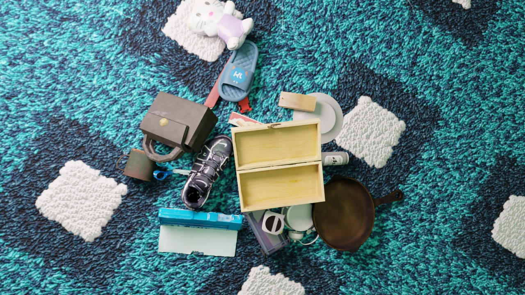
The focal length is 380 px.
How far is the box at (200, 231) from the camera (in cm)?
115.3
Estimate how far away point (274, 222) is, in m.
1.104
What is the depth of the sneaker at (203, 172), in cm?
109.6
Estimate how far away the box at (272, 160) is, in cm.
107.4
